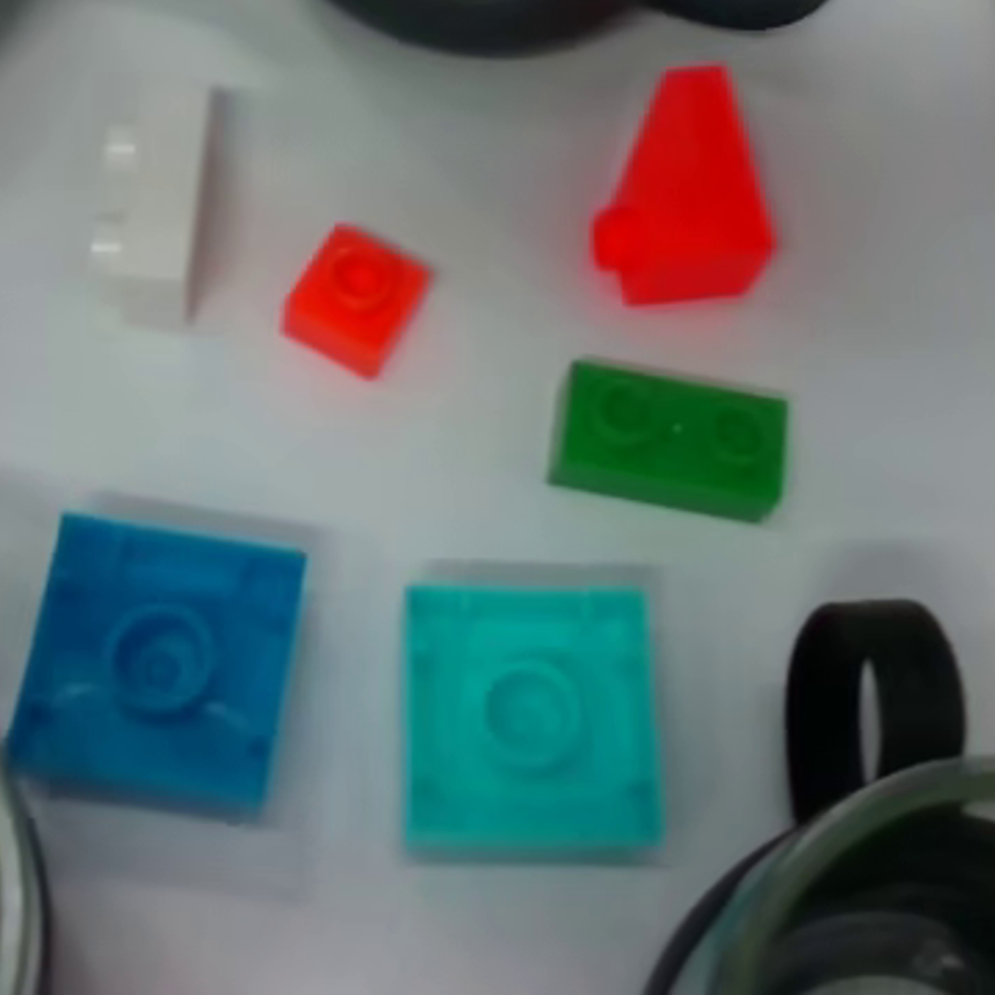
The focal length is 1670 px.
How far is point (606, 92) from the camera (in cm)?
26.5
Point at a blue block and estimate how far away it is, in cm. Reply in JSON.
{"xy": [156, 678], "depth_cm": 21.0}
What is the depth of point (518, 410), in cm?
23.9
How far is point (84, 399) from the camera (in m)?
0.233
